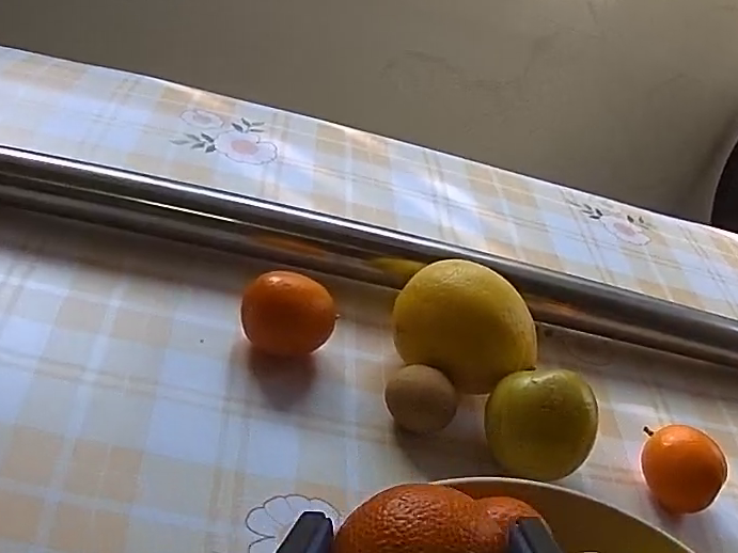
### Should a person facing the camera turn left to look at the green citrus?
yes

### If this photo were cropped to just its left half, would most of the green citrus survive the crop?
no

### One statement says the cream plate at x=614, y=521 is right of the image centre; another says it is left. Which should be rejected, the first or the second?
the second

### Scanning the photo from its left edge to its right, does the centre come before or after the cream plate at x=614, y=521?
before

